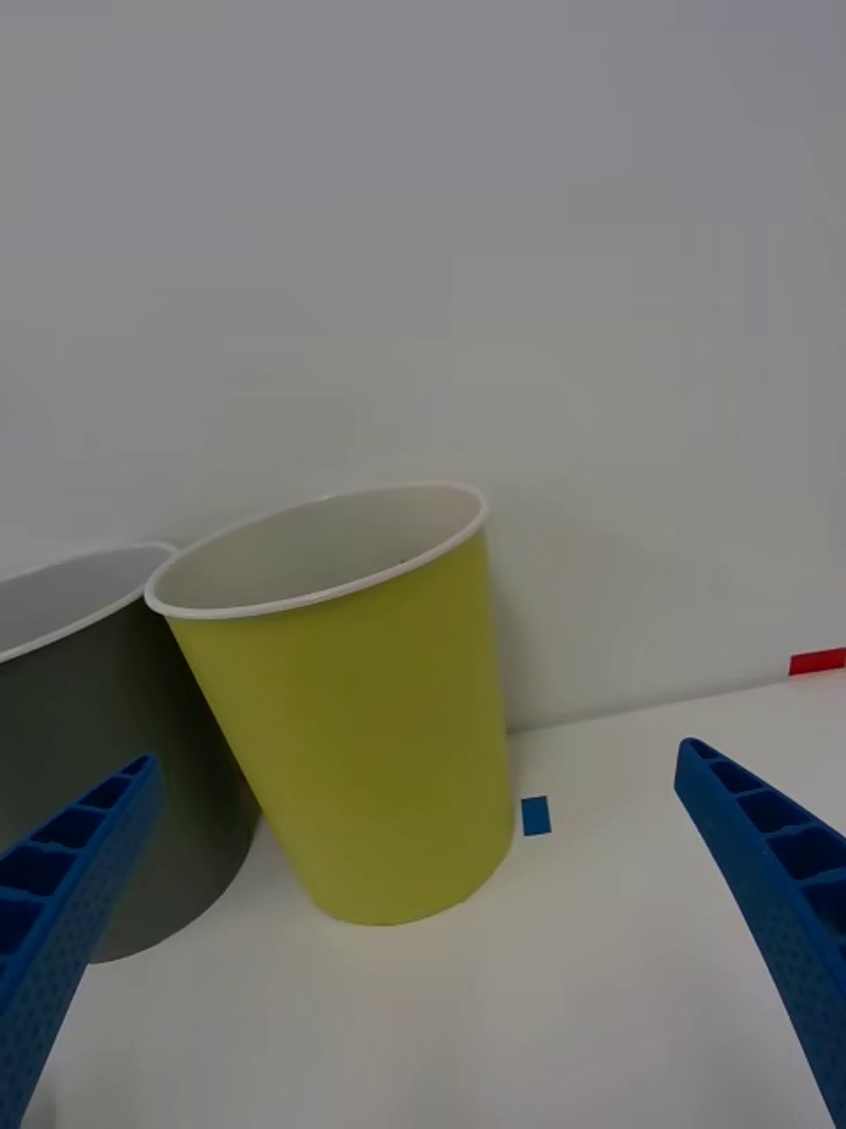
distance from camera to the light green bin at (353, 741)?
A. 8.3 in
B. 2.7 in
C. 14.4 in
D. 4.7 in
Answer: C.
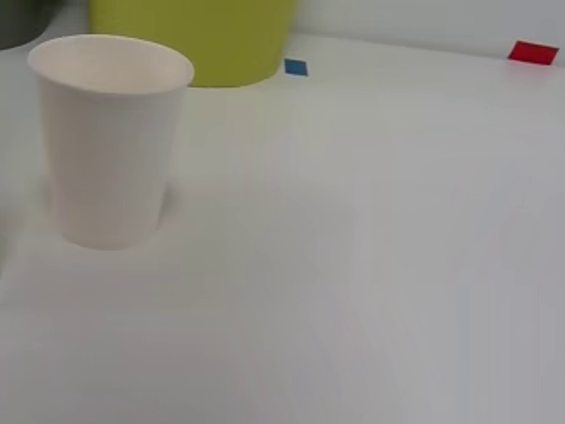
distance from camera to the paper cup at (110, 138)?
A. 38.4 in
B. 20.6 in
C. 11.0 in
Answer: C.
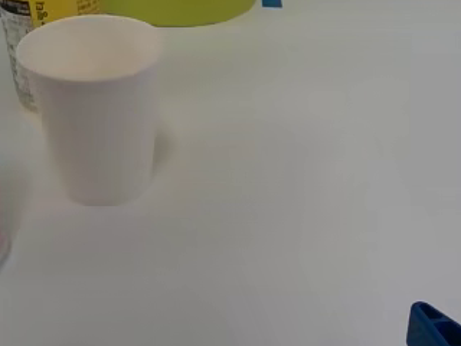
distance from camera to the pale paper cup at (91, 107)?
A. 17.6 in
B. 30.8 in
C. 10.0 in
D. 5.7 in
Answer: C.
